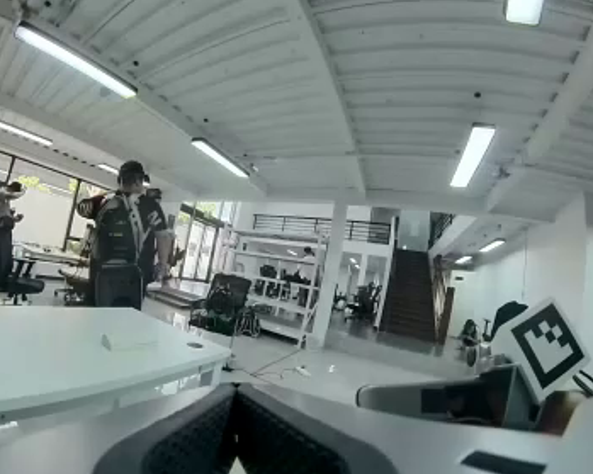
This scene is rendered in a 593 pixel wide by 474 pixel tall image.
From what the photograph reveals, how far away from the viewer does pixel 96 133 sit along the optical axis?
127.25 inches

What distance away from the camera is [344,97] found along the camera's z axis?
243.2 cm

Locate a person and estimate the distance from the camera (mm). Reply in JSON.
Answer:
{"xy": [118, 248], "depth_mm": 1326}

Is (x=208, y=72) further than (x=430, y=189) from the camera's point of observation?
No

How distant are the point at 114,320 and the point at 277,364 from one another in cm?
250.1

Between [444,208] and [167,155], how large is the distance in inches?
186.22

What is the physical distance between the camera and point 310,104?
268.7 cm

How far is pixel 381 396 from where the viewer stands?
185 mm

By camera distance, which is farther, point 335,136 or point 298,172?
point 298,172

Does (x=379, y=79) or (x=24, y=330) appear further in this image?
(x=379, y=79)

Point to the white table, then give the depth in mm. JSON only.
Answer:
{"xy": [51, 359], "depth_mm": 358}

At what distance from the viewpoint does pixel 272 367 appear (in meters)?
2.75

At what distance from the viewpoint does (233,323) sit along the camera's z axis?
95.47 inches

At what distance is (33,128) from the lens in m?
2.65

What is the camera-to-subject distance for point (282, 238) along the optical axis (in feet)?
15.13

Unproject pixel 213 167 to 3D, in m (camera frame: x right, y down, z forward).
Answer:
(-1.470, -1.302, 4.446)

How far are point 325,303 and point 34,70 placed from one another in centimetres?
533.1

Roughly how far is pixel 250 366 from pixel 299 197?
3.20 metres

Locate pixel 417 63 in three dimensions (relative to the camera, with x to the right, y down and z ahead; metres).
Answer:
(1.061, -1.429, 1.951)
